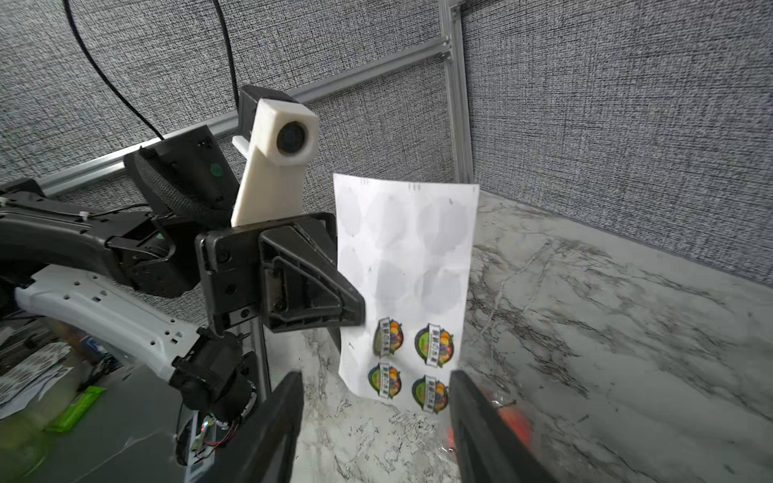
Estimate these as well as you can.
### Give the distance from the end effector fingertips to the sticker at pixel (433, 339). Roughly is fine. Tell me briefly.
The gap from the gripper tips to the sticker at pixel (433, 339) is around 4 centimetres.

